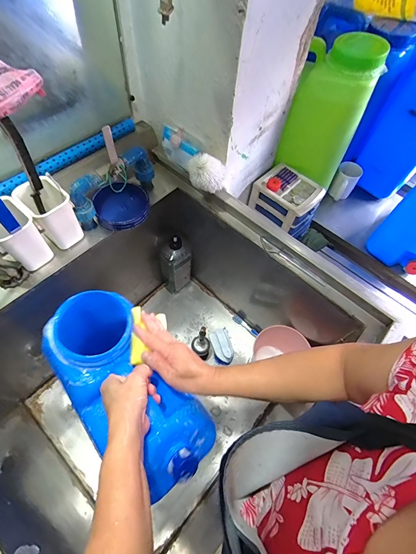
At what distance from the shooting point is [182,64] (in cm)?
53.4

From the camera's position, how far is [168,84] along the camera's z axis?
0.59 meters

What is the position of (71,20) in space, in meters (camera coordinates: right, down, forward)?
(-0.223, -0.418, 0.461)

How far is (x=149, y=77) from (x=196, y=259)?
0.49 m

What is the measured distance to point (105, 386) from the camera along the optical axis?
0.39m

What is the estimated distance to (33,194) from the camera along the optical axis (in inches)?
20.47

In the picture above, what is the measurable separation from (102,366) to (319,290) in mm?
425

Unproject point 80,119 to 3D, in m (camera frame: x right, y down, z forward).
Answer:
(-0.262, -0.322, 0.581)

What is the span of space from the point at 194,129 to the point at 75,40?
9.97 inches

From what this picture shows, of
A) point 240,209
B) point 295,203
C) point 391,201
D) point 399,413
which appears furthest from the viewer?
point 391,201

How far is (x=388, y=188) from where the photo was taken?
118.3cm

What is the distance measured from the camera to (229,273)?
3.077ft

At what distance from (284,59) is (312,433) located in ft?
2.18

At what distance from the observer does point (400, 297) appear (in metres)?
0.80

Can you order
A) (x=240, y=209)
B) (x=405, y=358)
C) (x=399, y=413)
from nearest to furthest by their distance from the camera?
(x=399, y=413), (x=405, y=358), (x=240, y=209)

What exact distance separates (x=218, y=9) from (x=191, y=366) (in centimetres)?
54.1

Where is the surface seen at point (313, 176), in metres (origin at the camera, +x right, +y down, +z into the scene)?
(0.355, -0.342, 0.958)

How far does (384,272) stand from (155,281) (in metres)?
0.75

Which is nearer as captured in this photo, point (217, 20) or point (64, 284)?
point (217, 20)

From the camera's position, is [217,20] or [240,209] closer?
[217,20]

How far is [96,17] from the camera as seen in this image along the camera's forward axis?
520 millimetres

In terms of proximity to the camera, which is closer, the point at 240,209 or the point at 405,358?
the point at 405,358

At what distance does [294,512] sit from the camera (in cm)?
24.3
